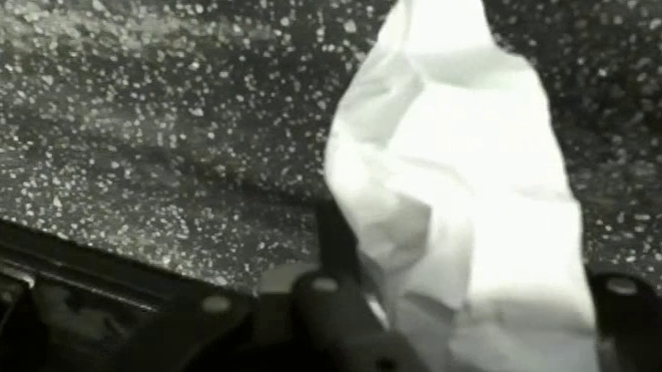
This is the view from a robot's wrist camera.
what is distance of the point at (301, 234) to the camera Approx. 9.3 inches
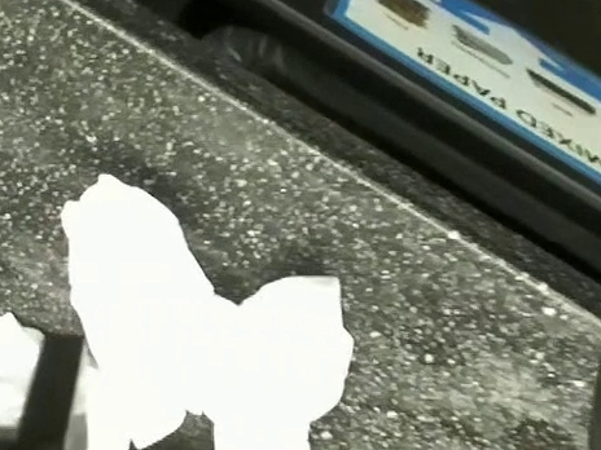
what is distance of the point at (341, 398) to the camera Approx. 19.0 inches
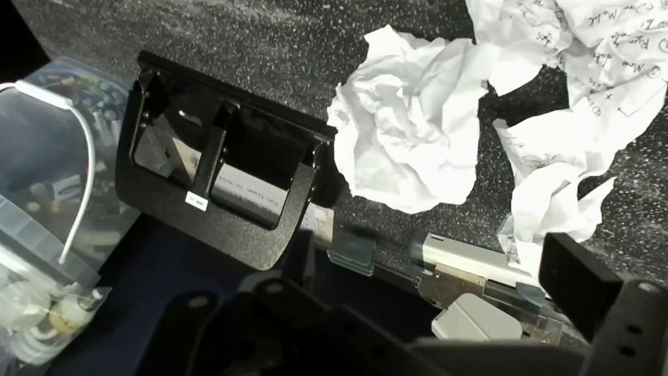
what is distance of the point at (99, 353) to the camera Approx. 23.9 inches
